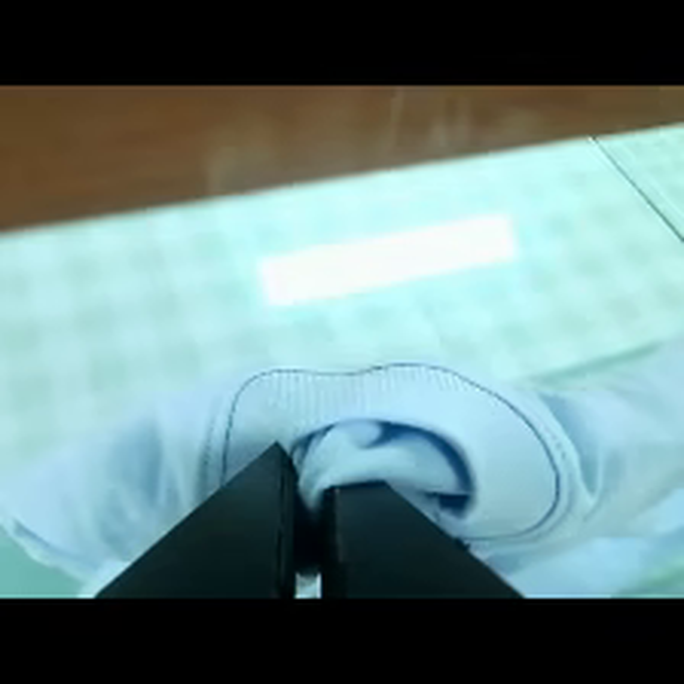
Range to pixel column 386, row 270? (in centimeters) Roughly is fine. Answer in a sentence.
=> Looking through the camera, pixel column 386, row 270 is about 91 cm away.
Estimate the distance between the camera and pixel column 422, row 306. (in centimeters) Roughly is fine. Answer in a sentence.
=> The distance from the camera to pixel column 422, row 306 is 89 cm.
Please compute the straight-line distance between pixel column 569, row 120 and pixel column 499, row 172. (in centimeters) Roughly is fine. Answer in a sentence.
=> The segment joining pixel column 569, row 120 and pixel column 499, row 172 has a length of 20 cm.
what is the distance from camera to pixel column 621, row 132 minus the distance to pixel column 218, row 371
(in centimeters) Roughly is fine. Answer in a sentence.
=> In this image, pixel column 621, row 132 is behind pixel column 218, row 371 by roughly 35 cm.
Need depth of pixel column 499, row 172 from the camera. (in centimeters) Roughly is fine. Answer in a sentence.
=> In camera coordinates, pixel column 499, row 172 has a depth of 105 cm.
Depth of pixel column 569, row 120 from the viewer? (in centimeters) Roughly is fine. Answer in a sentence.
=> Judging by eye, pixel column 569, row 120 is 115 cm from the camera.
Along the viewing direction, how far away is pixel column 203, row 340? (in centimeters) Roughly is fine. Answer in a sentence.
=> Pixel column 203, row 340 is at a depth of 82 cm.
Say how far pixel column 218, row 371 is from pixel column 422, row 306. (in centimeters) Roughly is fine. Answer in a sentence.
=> The estimated distance from pixel column 422, row 306 to pixel column 218, row 371 is 26 cm.
